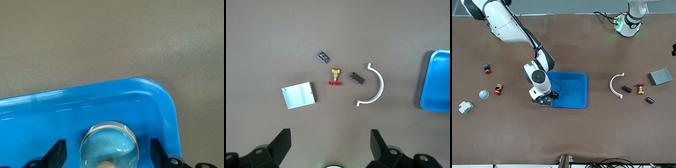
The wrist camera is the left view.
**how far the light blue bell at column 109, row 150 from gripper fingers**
0.036 m

